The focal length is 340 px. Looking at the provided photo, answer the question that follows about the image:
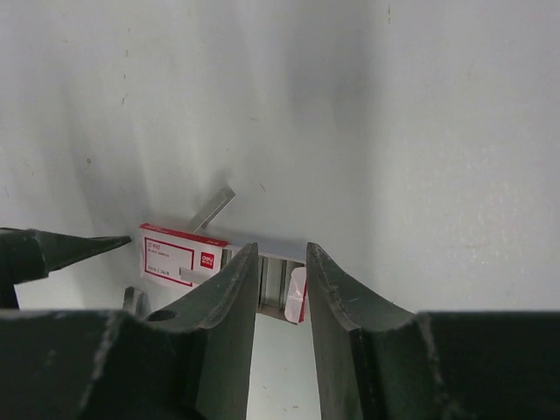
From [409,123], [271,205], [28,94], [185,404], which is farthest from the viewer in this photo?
[28,94]

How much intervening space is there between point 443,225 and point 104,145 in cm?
24.0

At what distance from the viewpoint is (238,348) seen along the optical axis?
8.7 centimetres

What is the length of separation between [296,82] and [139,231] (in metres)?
0.153

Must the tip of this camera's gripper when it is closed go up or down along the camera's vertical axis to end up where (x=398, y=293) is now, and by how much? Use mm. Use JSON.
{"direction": "down", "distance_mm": 31}

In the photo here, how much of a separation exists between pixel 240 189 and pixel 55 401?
19.8 cm

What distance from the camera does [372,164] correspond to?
0.193 meters

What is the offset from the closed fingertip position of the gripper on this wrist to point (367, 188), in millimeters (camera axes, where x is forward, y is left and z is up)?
(47, -49, 31)

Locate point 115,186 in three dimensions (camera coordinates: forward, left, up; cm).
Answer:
(26.0, 12.8, 2.0)

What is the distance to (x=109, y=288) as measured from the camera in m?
0.283

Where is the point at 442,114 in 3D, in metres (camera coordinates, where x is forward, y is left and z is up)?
(0.176, -0.082, 0.051)

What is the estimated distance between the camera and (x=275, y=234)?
0.729ft

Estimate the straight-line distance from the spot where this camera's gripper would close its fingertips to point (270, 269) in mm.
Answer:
80

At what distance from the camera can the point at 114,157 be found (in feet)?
0.838

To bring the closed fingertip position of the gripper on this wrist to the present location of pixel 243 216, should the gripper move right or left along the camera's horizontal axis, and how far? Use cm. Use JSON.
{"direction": "left", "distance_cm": 2.5}

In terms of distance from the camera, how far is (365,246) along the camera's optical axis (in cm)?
20.4

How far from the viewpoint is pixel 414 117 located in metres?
0.181

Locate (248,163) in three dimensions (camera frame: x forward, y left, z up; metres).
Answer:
(0.219, 0.022, 0.031)

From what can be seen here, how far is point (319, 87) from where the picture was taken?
195 mm

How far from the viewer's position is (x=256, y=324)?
24.1cm

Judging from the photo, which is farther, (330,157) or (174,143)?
(174,143)

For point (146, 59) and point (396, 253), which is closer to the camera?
point (396, 253)

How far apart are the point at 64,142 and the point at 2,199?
0.100 m

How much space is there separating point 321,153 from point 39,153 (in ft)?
0.784

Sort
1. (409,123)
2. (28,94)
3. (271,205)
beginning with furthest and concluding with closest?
(28,94)
(271,205)
(409,123)

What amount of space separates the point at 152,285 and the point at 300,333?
0.122 metres

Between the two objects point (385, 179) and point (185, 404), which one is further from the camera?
point (385, 179)
